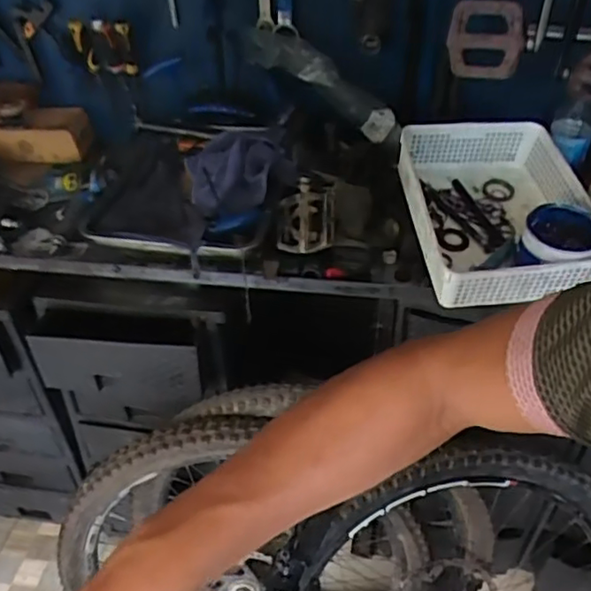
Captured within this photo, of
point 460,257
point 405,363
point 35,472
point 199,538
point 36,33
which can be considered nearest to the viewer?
point 199,538

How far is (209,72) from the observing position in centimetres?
113.6

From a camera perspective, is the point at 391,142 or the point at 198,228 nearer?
the point at 198,228

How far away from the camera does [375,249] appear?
95.8 centimetres

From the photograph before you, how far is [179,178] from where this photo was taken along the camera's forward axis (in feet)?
3.329

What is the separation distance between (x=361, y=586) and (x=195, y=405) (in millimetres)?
663

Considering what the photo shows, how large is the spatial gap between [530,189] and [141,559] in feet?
2.843

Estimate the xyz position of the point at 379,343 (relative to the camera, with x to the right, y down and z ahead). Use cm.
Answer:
(14.3, 8.2, 102.7)

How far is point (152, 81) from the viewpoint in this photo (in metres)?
1.203

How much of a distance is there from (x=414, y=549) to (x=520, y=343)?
83.2cm

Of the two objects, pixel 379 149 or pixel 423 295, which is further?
pixel 379 149

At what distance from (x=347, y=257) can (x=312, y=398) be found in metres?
0.547

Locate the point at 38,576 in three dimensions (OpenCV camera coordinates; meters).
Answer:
(-0.636, 0.695, 1.491)

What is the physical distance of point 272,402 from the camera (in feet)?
3.275

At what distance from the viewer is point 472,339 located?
40.4 centimetres

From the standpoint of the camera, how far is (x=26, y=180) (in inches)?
46.59

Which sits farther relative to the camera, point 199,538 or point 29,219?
point 29,219

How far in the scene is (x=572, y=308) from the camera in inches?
12.67

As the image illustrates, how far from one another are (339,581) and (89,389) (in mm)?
727

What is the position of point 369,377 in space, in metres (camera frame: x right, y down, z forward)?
(0.050, 0.056, 0.409)

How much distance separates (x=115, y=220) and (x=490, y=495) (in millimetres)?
782

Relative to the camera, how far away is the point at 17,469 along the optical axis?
145.2cm

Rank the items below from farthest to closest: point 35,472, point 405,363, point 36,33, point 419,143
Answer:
point 35,472
point 36,33
point 419,143
point 405,363
